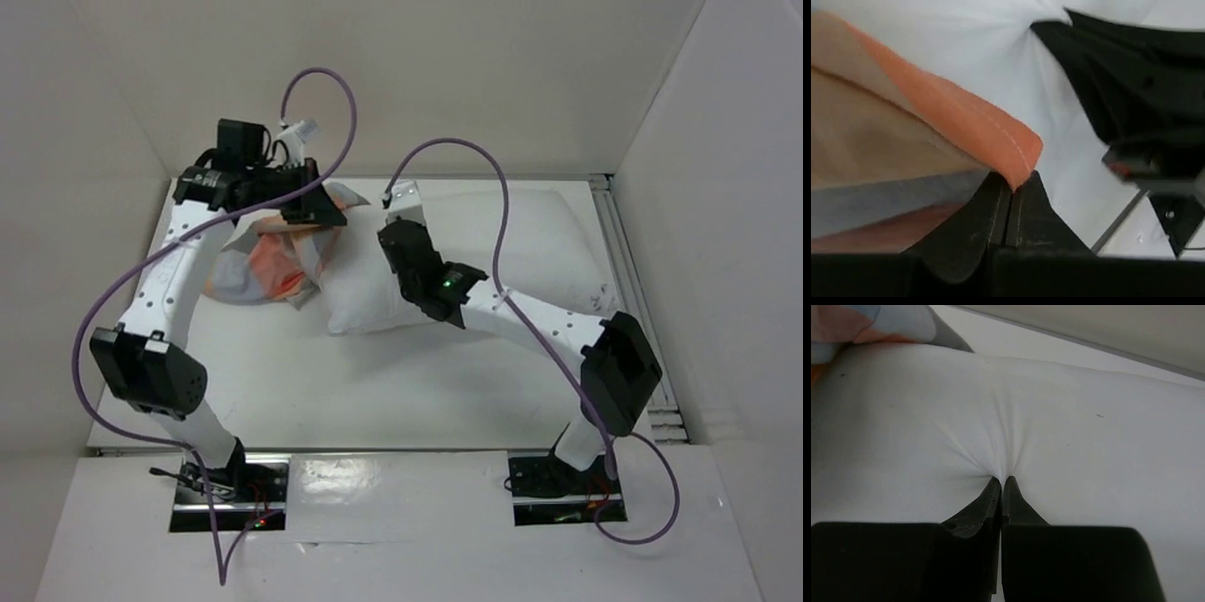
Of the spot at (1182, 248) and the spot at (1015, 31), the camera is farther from the spot at (1182, 248).
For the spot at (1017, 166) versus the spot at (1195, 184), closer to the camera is the spot at (1017, 166).
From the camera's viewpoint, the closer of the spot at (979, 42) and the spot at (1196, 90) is the spot at (1196, 90).
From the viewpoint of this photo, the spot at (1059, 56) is 24.8 cm away.
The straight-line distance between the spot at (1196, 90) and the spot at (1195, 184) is 4.1 cm.
